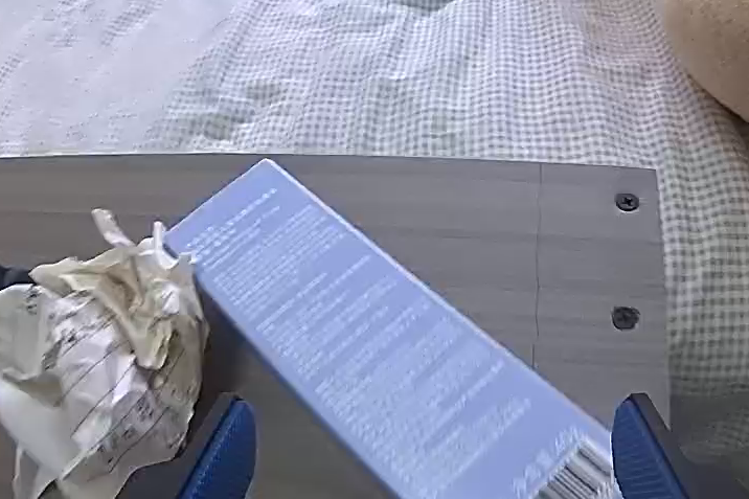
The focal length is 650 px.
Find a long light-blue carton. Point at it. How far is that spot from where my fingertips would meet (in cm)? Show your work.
Where the fingertips would meet: pixel (439, 436), depth: about 12.9 cm
Long light-blue carton: pixel (389, 372), depth: about 15.4 cm
Forward = object depth - fingertip depth = 15.4 - 12.9 = 2.5 cm
Right of the fingertips: about -1.2 cm
Down from the fingertips: about -0.9 cm
Total distance = sqrt(forward^2 + right^2 + down^2) = sqrt(2.5^2 + (-1.2)^2 + (-0.9)^2) = 2.9 cm
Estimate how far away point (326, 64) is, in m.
0.44
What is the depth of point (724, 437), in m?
0.36
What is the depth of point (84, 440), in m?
0.15
